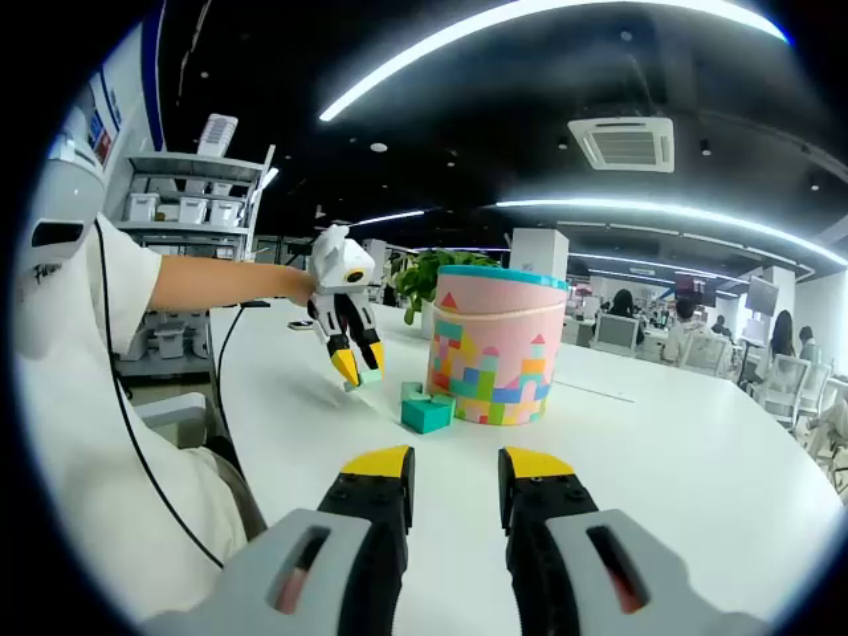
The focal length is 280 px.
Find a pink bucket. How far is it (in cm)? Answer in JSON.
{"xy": [496, 317], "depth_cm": 33.3}
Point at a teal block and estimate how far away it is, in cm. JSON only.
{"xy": [422, 416], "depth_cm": 31.1}
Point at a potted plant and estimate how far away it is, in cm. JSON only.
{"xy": [416, 281], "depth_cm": 82.8}
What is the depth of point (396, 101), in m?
2.064
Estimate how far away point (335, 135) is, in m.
2.693
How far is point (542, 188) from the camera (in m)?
3.574
